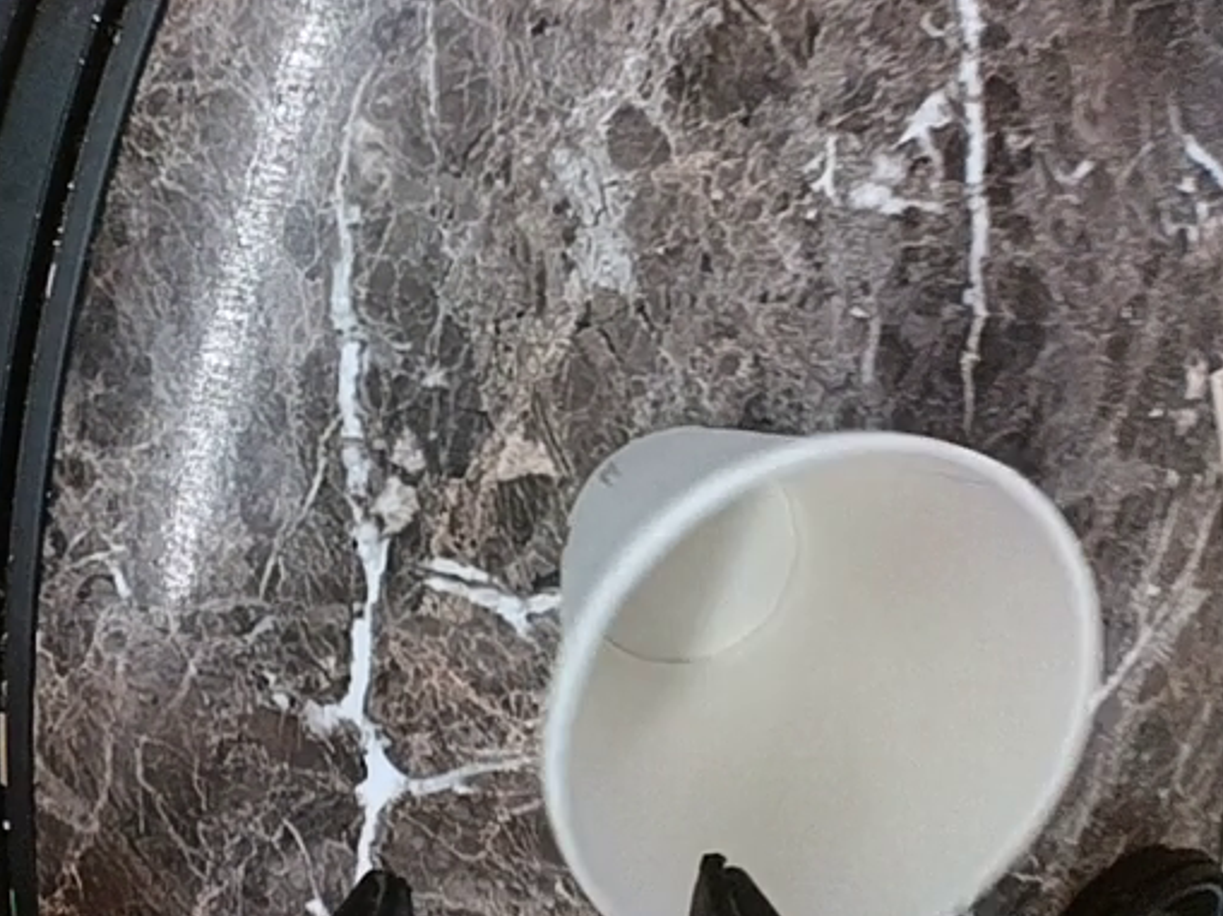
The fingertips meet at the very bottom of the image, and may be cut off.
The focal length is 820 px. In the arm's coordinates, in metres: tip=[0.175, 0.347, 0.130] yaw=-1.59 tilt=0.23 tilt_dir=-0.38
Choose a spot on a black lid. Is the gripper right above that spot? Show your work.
Black lid: pixel (1147, 914)
Spot straight below the gripper: (516, 580)
Gap right in the picture ~ 0.233 m
Gap up in the picture ~ -0.141 m
Picture right, in the arm's axes = (cos(yaw), sin(yaw)) = (cos(-1.59), sin(-1.59)) = (-0.019, -1.000)
Picture up, in the arm's axes = (-sin(yaw), cos(yaw)) = (1.000, -0.019)
Move = gap right * picture right + gap up * picture up = 0.233 * (-0.019, -1.000) + (-0.141) * (1.000, -0.019) = (-0.145, -0.230) m
Target = tip + move = (0.175, 0.347) + (-0.145, -0.230) = (0.030, 0.117) m
Distance to move = sqrt((-0.145)**2 + (-0.230)**2) = 0.272 m
Lined up (within 0.02 m)? 0.272 >= 0.02, so no
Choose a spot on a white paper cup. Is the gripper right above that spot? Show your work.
White paper cup: pixel (827, 674)
Spot straight below the gripper: (516, 580)
Gap right in the picture ~ 0.063 m
Gap up in the picture ~ -0.004 m
Picture right, in the arm's axes = (cos(yaw), sin(yaw)) = (cos(-1.59), sin(-1.59)) = (-0.019, -1.000)
Picture up, in the arm's axes = (-sin(yaw), cos(yaw)) = (1.000, -0.019)
Move = gap right * picture right + gap up * picture up = 0.063 * (-0.019, -1.000) + (-0.004) * (1.000, -0.019) = (-0.005, -0.063) m
Target = tip + move = (0.175, 0.347) + (-0.005, -0.063) = (0.170, 0.284) m
Distance to move = sqrt((-0.005)**2 + (-0.063)**2) = 0.063 m
Lined up (within 0.02 m)? 0.063 >= 0.02, so no
